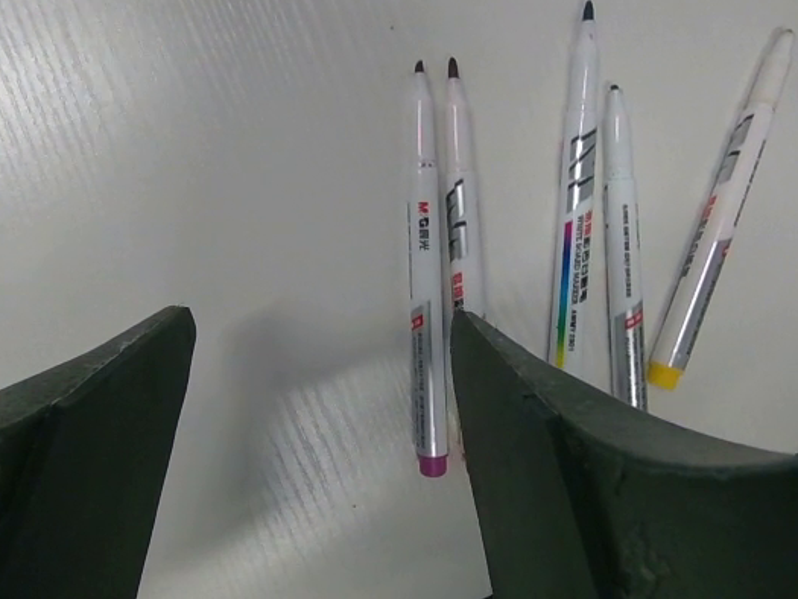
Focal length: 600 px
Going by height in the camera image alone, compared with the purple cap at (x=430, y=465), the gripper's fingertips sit higher.
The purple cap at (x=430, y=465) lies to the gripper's right.
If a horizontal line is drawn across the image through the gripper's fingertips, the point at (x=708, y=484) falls below it.
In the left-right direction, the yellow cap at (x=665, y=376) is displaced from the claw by 11cm right.
